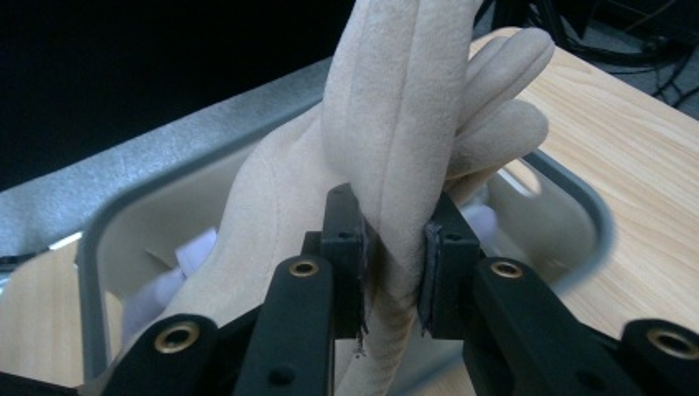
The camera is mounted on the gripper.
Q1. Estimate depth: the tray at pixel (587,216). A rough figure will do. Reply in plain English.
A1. Roughly 188 millimeters.

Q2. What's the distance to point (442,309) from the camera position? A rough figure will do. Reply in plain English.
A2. Roughly 79 millimeters from the viewpoint.

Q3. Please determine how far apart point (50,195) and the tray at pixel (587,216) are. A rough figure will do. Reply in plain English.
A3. About 1753 millimeters apart.

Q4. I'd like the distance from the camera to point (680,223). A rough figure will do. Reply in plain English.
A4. Depth: 260 millimeters.

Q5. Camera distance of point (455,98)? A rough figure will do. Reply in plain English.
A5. 79 millimeters from the camera.

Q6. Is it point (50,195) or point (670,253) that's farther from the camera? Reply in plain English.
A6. Point (50,195) is more distant.

